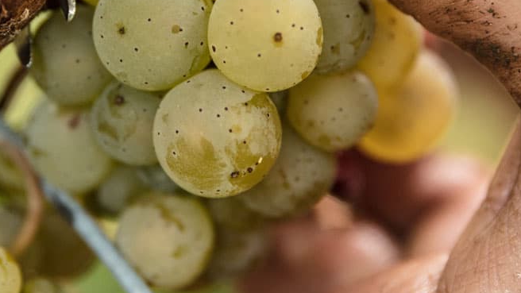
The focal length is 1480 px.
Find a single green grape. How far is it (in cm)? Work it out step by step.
Pixel: (217, 136)
Endpoints: (160, 109), (274, 162)
Size in the image = √((274 - 160)² + (162 - 109)²) = 126 px
Real size ≈ 1.5 cm
Distance from the camera = focal length × real size / size in the image = 1480 × 1.5 / 126 = 17.6 cm
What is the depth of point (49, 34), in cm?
19.2
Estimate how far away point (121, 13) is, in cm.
17.7
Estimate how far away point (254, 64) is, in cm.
17.4
